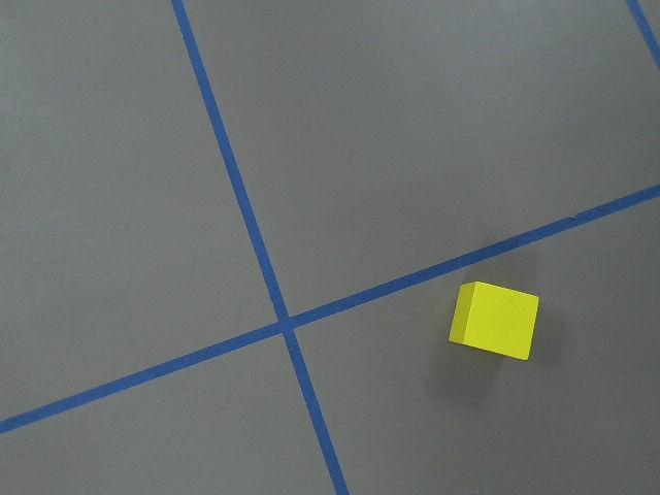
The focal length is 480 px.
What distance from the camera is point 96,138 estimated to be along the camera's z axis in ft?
1.44

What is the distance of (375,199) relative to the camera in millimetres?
426

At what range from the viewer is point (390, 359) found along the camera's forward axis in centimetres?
41.0

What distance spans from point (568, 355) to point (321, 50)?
34.9 centimetres

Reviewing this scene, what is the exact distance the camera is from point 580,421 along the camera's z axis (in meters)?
0.40

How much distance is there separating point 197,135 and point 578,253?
35.4cm

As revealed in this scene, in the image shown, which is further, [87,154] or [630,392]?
[87,154]

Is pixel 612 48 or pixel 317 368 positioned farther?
pixel 612 48

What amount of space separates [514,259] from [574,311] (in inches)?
2.66

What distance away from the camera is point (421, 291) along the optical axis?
16.37 inches

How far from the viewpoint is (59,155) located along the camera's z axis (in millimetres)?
438

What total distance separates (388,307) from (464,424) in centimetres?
11.6

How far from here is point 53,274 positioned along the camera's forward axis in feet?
1.39

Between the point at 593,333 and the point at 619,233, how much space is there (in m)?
0.09

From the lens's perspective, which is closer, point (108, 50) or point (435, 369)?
point (435, 369)

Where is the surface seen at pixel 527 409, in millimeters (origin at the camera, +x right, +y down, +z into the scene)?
(166, 135, 403)

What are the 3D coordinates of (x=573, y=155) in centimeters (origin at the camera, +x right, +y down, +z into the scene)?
(21.8, -8.4, 42.7)

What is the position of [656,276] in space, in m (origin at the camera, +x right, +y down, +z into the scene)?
(0.283, 0.024, 0.413)

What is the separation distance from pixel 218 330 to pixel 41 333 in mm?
156

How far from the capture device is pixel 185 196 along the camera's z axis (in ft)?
1.41

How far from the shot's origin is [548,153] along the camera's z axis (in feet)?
1.40
